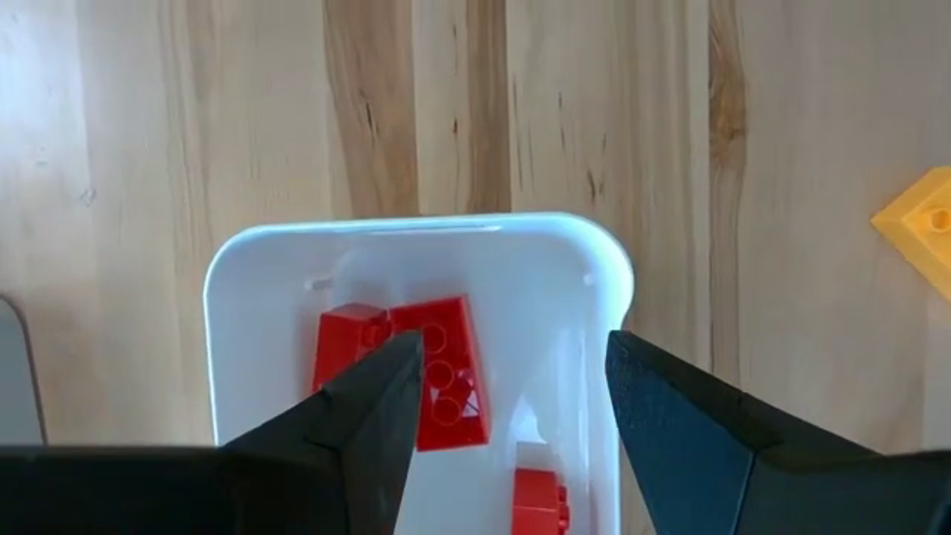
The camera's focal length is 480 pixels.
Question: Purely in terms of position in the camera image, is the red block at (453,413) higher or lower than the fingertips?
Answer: lower

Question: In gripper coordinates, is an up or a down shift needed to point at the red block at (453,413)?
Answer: down

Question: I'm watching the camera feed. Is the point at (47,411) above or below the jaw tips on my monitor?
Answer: below

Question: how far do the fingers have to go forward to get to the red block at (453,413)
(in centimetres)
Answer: approx. 8.0 cm

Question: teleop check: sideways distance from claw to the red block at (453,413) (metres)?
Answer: 0.021 m to the left

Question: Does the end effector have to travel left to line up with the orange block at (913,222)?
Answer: no

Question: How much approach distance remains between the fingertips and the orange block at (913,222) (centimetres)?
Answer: approx. 9.1 cm

